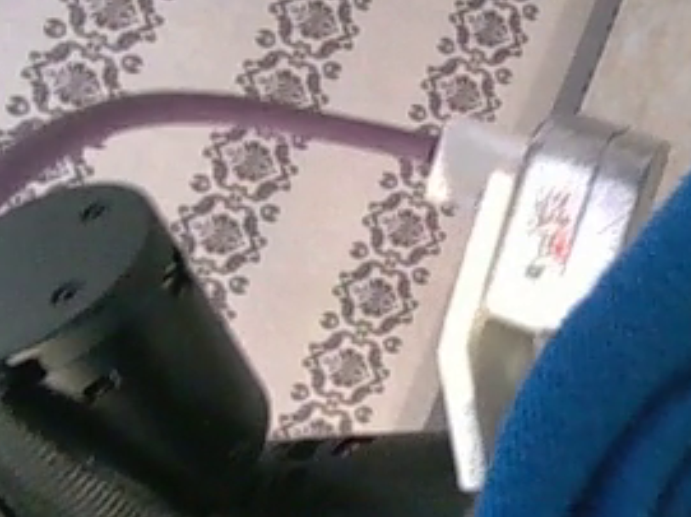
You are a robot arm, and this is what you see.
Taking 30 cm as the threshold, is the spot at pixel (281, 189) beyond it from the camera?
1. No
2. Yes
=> 2
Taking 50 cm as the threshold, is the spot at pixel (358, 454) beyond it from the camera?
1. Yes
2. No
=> 2
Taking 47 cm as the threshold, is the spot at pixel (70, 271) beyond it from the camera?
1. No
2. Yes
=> 1
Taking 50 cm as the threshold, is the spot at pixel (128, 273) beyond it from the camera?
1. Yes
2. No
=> 2
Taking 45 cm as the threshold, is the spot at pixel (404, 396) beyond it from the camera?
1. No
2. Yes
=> 2
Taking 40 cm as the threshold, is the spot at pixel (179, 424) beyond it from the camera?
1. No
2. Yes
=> 1
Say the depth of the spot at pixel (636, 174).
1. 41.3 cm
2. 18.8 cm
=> 2
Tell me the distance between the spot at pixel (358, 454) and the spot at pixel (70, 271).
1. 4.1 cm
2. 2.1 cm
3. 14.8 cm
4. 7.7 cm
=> 4
